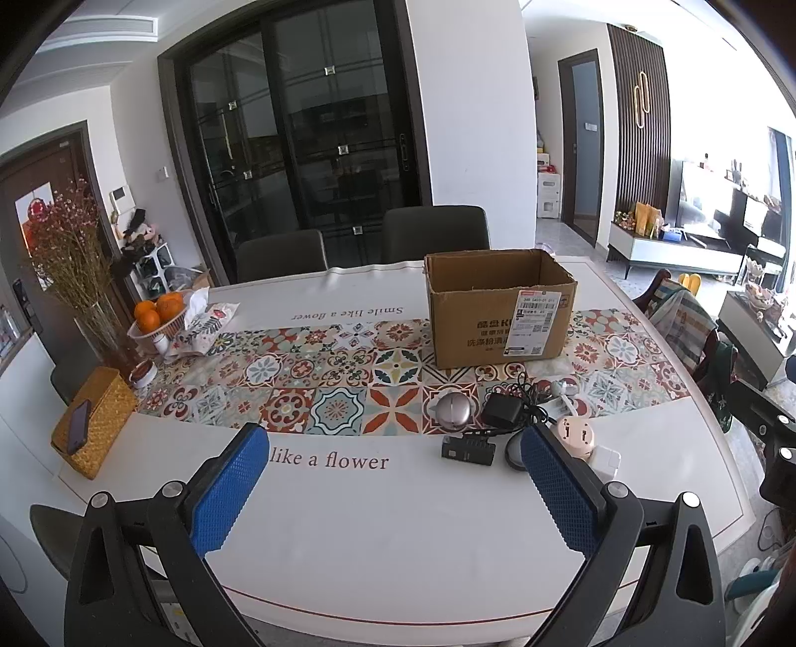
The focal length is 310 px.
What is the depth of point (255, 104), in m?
1.26
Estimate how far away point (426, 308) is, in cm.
67.2
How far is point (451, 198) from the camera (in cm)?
149.8
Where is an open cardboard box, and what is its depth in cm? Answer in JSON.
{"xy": [498, 314], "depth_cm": 43.6}
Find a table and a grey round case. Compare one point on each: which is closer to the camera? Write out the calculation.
Table: pixel (378, 538), depth ≈ 30.6 cm
Grey round case: pixel (453, 409), depth ≈ 41.4 cm
Comparison: 30.6 < 41.4
Answer: table
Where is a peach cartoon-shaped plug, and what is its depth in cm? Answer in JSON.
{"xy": [575, 437], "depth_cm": 33.3}
